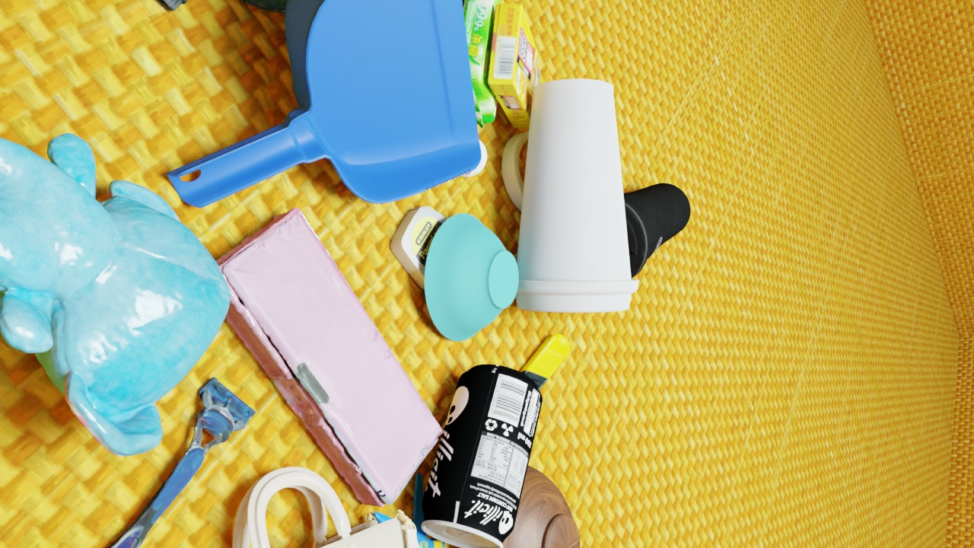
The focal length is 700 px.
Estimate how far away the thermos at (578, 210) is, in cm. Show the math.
Edges: (559, 79), (584, 313)
Real size across the view ≈ 23.8 cm
Size in pixels = √((584 − 559)² + (313 − 79)²) = 235 px
Distance = focal length × real size / size in pixels = 700 × 23.8 / 235 = 70.9 cm
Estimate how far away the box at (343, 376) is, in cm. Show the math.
Edges: (247, 238), (407, 483)
Real size across the view ≈ 22.7 cm
Size in pixels = √((407 − 247)² + (483 − 238)²) = 293 px
Distance = focal length × real size / size in pixels = 700 × 22.7 / 293 = 54.2 cm
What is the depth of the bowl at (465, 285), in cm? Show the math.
Edges: (466, 213), (466, 339)
Real size across the view ≈ 11.8 cm
Size in pixels = 339 − 213 = 126 px
Distance = focal length × real size / size in pixels = 700 × 11.8 / 126 = 65.6 cm
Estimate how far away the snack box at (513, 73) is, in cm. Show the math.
Edges: (523, 8), (512, 125)
Real size across the view ≈ 11.8 cm
Size in pixels = √((523 − 512)² + (125 − 8)²) = 118 px
Distance = focal length × real size / size in pixels = 700 × 11.8 / 118 = 70.0 cm
